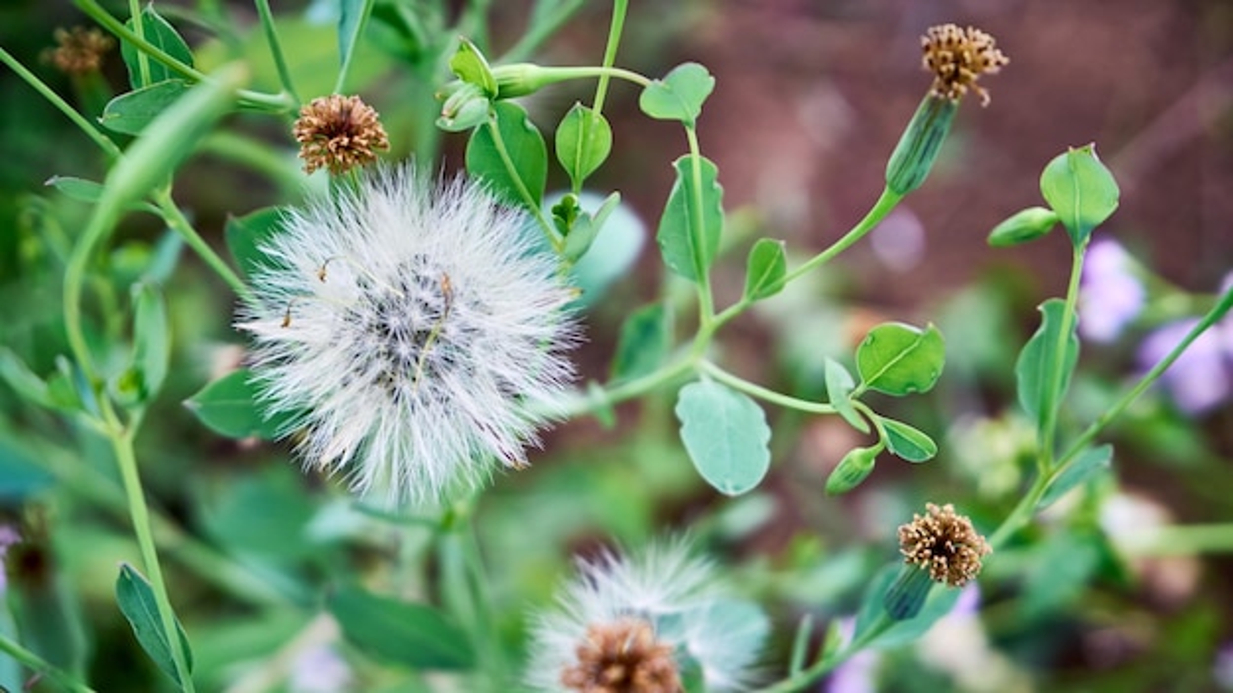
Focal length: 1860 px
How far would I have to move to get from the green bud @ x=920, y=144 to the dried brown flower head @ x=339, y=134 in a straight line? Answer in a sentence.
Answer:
The distance separating the green bud @ x=920, y=144 and the dried brown flower head @ x=339, y=134 is roughly 8.1 cm.
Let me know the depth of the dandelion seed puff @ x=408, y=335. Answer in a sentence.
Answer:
The estimated depth of the dandelion seed puff @ x=408, y=335 from the camera is 27.0 cm.
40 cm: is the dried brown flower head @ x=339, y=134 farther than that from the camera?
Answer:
No.
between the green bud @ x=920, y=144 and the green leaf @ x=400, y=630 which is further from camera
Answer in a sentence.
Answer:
Out of the green bud @ x=920, y=144 and the green leaf @ x=400, y=630, the one further from the camera is the green leaf.
